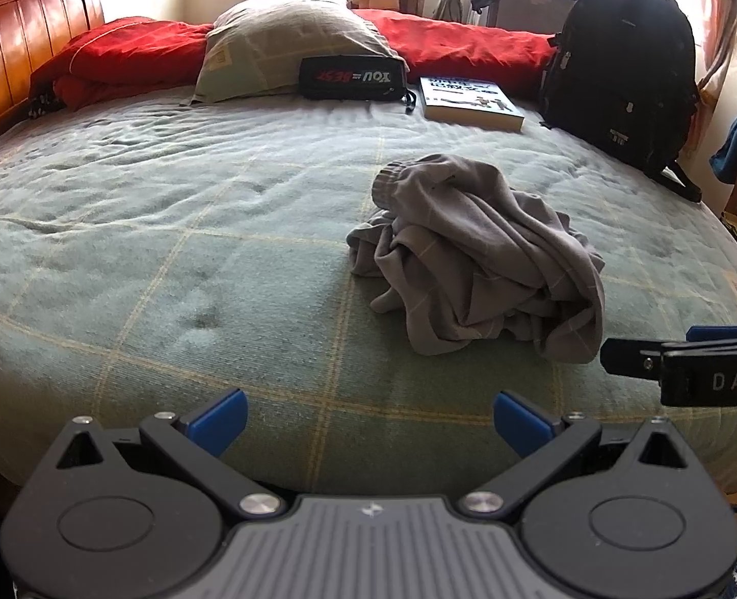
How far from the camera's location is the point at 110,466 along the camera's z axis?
0.202ft

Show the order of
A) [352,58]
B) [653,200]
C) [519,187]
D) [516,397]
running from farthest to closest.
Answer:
[352,58], [653,200], [519,187], [516,397]

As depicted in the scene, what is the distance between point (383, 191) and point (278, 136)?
1.085 feet

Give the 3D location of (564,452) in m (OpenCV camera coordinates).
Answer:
(0.044, 0.034, 0.072)

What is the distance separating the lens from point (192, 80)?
0.76 meters

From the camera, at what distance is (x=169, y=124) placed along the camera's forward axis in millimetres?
566

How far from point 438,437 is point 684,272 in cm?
41.1

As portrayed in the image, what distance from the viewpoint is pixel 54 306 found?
24.9 centimetres

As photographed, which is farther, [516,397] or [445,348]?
[445,348]

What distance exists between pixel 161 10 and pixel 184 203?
2.33 m

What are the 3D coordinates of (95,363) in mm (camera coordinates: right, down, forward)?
(-198, 45, 220)

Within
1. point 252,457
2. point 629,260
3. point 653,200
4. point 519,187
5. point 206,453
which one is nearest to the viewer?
point 206,453

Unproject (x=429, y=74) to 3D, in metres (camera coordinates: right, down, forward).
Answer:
(0.145, -0.541, 0.791)

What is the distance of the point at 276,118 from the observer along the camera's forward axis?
57.7 cm

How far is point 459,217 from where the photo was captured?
0.779ft

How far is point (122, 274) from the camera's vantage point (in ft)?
0.93

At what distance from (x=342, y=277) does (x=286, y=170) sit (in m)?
0.20

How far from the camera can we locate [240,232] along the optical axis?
0.33 meters

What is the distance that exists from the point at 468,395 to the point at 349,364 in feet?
0.27

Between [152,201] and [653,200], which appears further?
[653,200]

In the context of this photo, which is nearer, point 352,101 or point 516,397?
point 516,397

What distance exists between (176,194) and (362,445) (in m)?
0.34

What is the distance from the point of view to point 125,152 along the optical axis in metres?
0.47
